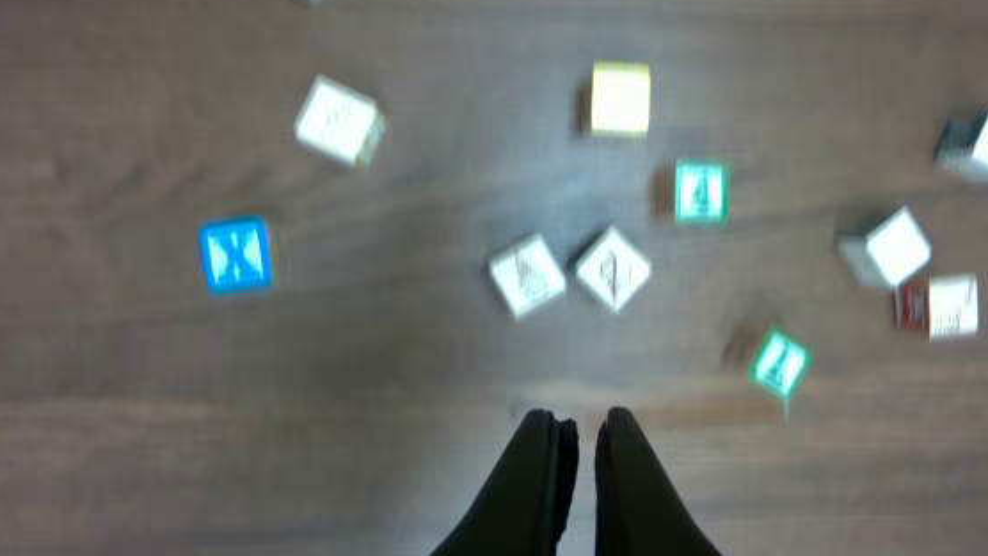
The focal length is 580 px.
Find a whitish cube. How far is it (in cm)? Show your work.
Location: (530, 279)
Opposite edges: (512, 249), (543, 303)
Apparent size = √((543 - 512)² + (303 - 249)²) = 62 px
Actual size ≈ 3.1 cm
Distance from the camera = focal length × actual size / apparent size = 580 × 3.1 / 62 = 29.0 cm
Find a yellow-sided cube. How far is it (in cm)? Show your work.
Location: (621, 82)
Opposite edges: (592, 99), (649, 99)
Apparent size = 649 - 592 = 57 px
Actual size ≈ 2.9 cm
Distance from the camera = focal length × actual size / apparent size = 580 × 2.9 / 57 = 29.5 cm
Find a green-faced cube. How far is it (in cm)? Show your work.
Location: (699, 176)
Opposite edges: (701, 222), (703, 161)
Apparent size = √((703 - 701)² + (222 - 161)²) = 61 px
Actual size ≈ 3.2 cm
Distance from the camera = focal length × actual size / apparent size = 580 × 3.2 / 61 = 30.4 cm
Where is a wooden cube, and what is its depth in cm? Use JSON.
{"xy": [885, 251], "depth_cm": 31.9}
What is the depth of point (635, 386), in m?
0.33
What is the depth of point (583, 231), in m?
0.33
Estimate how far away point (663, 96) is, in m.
0.33
